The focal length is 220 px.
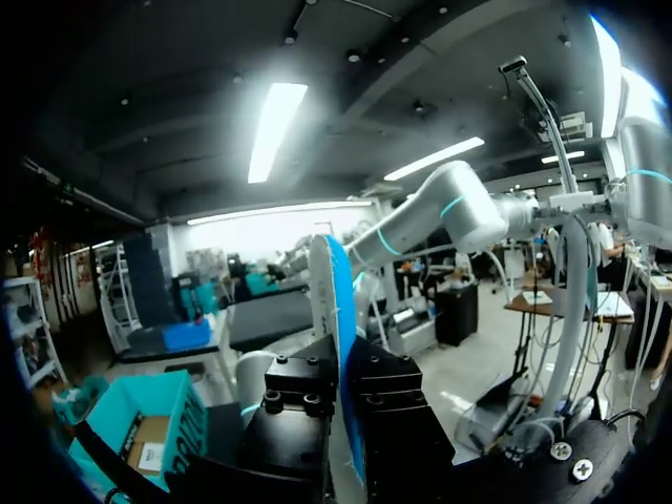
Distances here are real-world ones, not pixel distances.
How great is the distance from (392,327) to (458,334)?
685 millimetres

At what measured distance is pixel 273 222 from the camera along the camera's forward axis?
486.4 centimetres

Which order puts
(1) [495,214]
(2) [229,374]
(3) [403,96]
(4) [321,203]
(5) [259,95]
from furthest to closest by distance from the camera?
(4) [321,203] → (3) [403,96] → (5) [259,95] → (2) [229,374] → (1) [495,214]

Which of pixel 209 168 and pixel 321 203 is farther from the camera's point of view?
pixel 321 203

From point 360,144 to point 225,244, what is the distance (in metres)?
3.502

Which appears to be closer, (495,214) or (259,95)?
(495,214)

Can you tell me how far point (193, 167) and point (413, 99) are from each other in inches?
143.34

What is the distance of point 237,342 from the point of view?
106.7 cm

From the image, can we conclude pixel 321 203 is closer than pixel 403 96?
No

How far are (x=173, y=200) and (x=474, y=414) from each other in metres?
5.847

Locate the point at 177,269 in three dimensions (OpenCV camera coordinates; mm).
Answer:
(-3724, 244, 4028)

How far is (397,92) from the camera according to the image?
2.058 m

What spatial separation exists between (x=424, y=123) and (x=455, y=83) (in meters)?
1.039

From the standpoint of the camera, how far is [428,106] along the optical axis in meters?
2.327

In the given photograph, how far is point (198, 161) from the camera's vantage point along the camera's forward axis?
2891 mm

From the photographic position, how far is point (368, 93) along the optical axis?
1.776m

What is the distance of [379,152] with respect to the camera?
3.726 m

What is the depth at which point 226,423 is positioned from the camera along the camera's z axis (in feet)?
1.361

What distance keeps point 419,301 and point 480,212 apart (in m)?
2.122

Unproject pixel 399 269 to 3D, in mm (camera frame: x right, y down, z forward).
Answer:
(652, 123, 2483)

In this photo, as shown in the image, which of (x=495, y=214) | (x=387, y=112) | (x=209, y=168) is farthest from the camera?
(x=209, y=168)

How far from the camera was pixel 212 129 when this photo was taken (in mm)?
2195

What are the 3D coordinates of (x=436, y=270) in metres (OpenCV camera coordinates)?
(0.982, 0.124, 2.185)
